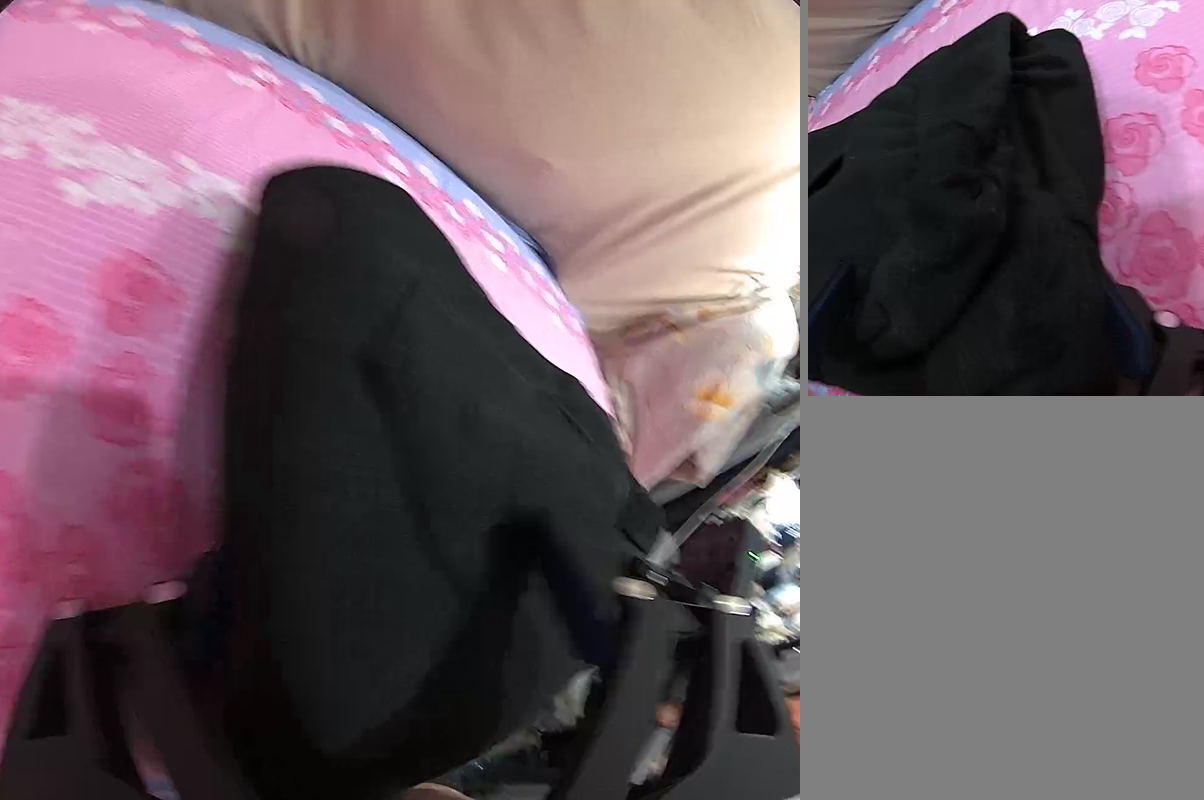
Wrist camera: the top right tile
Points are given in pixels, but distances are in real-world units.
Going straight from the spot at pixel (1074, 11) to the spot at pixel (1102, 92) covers 10.7 cm.
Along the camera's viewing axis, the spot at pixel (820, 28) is 51.4 cm out.
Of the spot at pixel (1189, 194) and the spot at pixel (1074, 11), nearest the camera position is the spot at pixel (1189, 194).
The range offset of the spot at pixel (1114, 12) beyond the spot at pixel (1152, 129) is 5.2 cm.
